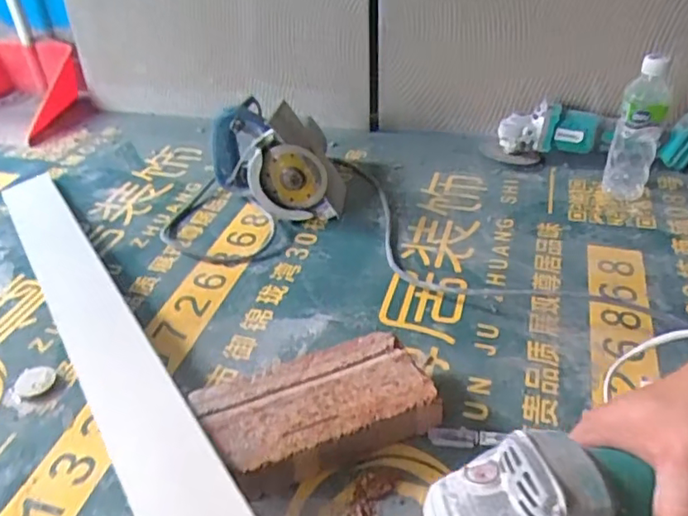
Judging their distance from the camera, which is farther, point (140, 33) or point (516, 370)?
point (140, 33)

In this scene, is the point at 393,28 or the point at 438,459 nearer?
the point at 438,459

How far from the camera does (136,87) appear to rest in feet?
3.791

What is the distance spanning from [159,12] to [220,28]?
121mm

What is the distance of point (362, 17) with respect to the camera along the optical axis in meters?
0.927

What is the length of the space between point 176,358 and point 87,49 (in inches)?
30.23

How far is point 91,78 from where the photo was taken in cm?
117.1

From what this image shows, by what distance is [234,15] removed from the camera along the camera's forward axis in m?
1.004

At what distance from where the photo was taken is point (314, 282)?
74.5 cm

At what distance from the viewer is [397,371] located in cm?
56.7

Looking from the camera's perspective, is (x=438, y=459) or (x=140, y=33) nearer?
(x=438, y=459)

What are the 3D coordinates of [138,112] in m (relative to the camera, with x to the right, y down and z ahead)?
(-0.416, -0.295, 1.189)

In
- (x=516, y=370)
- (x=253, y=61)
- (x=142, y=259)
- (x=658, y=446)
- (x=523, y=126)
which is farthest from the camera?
(x=253, y=61)

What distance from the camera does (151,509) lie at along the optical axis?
1.502ft

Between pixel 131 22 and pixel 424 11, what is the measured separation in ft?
1.735

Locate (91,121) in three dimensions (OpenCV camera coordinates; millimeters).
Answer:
(-495, -268, 1151)

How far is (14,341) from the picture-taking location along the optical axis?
68.5 cm

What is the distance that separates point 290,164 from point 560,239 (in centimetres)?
38.0

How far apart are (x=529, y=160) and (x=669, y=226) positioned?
0.230m

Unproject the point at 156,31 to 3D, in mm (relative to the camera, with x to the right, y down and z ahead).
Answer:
(-342, -414, 1072)

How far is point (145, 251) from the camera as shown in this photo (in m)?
0.820

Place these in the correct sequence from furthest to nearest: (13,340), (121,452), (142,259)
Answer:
(142,259) > (13,340) > (121,452)

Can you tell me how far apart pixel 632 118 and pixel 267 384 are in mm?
603
